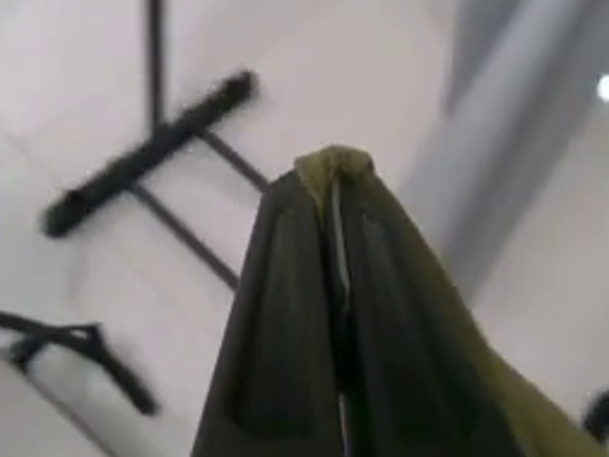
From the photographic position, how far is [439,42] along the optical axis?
1.405m

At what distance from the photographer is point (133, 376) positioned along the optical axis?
1023 mm

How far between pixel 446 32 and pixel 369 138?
0.970 feet

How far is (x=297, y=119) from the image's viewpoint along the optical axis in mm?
1275

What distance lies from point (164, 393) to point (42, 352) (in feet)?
0.562

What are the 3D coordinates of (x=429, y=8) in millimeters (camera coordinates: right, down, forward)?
(226, -403, 1448)

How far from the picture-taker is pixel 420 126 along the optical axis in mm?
1308

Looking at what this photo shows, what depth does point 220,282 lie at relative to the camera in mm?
1112

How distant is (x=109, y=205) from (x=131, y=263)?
0.323 feet

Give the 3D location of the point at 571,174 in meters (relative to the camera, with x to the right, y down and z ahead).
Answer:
(0.437, -0.089, 1.321)

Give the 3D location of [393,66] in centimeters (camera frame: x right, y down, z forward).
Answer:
(15.1, -28.1, 136.7)

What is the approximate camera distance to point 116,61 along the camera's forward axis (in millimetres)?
1268

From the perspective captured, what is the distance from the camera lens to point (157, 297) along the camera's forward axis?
108.6cm

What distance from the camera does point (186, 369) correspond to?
3.435ft

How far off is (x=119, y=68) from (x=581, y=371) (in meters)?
0.847

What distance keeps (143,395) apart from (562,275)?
656mm

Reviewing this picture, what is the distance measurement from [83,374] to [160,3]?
1.586ft

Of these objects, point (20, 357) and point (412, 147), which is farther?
point (412, 147)

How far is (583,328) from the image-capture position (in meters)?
1.191
